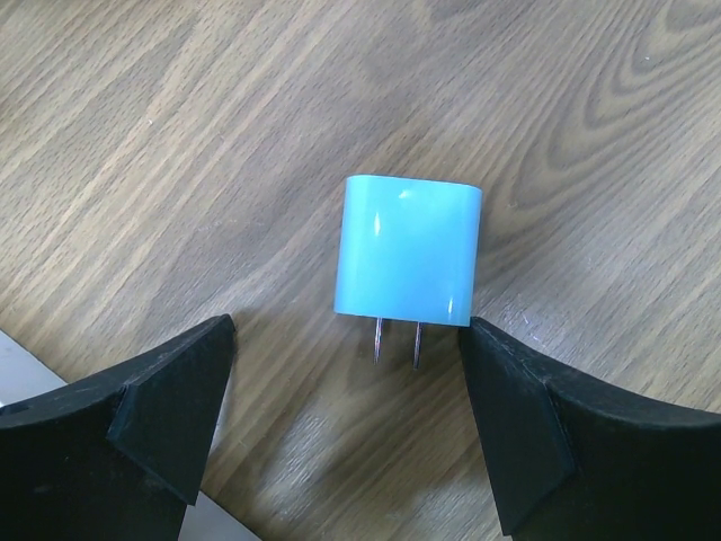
Question: Does the light blue cube at <409, 233> measure less than 10 cm from side to side?
a: No
b: Yes
Answer: b: Yes

Question: How far does the camera sit from the light blue cube at <409, 233>?
a: 12.6 cm
b: 35.1 cm
c: 58.4 cm
d: 21.1 cm
Answer: a: 12.6 cm

